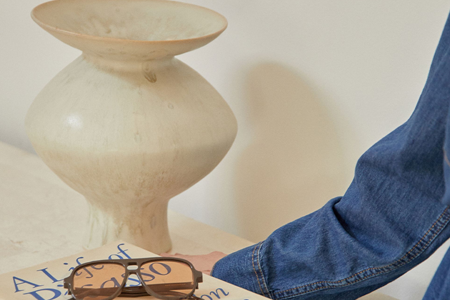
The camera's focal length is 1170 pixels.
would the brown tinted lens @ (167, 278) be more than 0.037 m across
yes
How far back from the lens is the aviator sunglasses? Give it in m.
1.18 m.
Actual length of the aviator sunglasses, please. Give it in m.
0.14 m end to end.
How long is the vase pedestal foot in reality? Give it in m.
Roughly 0.09 m at its longest.
